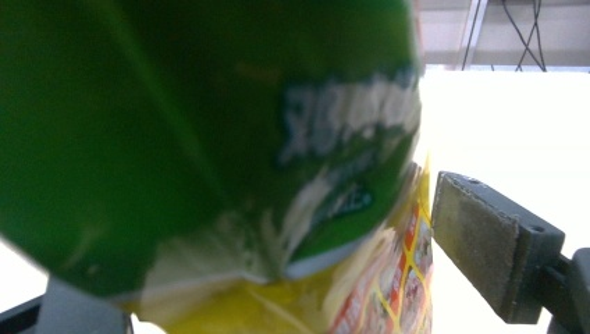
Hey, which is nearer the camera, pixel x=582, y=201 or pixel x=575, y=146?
Pixel x=582, y=201

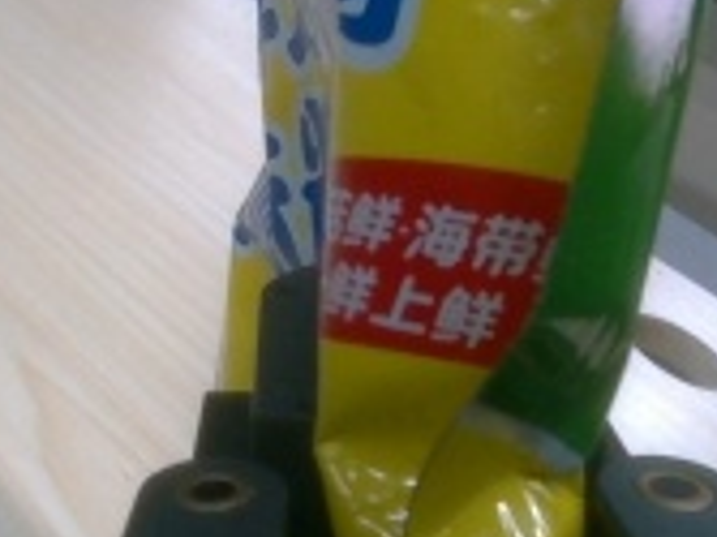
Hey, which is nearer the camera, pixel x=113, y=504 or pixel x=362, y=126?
Pixel x=362, y=126

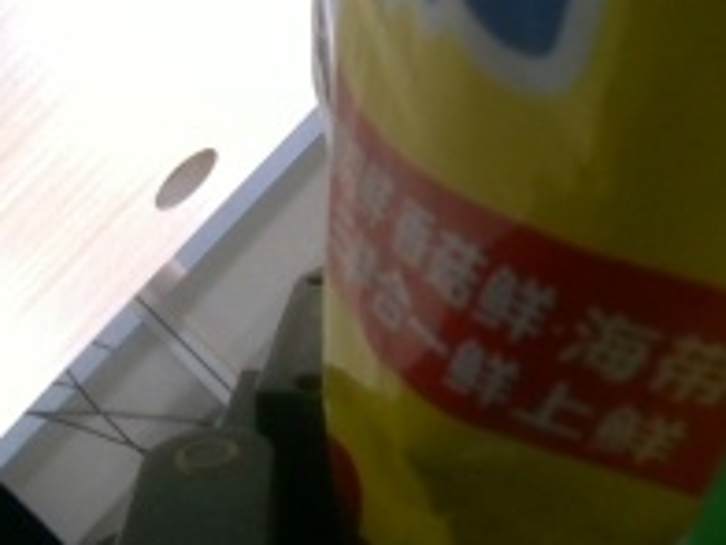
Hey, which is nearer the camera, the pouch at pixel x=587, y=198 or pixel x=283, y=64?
The pouch at pixel x=587, y=198

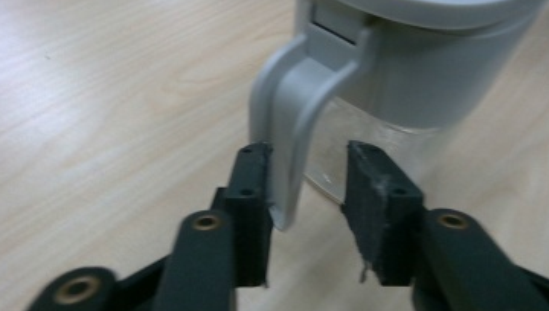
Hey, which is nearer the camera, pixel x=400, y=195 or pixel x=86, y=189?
Pixel x=400, y=195

